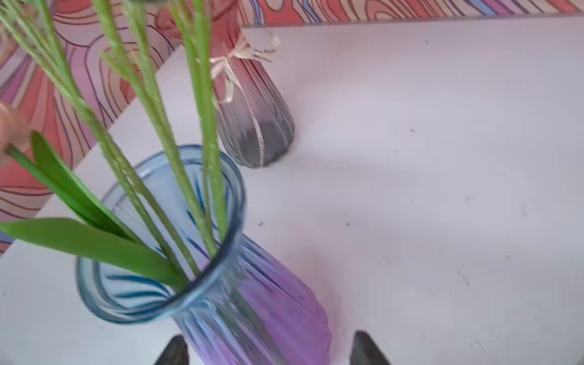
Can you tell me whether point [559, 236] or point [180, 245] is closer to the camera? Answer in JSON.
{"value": "point [180, 245]"}

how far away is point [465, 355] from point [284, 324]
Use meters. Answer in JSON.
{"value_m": 0.158}

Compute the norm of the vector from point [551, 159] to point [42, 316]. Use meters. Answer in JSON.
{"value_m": 0.624}

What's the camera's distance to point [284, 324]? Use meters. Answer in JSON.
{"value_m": 0.263}

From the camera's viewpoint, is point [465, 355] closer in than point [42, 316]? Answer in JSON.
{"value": true}

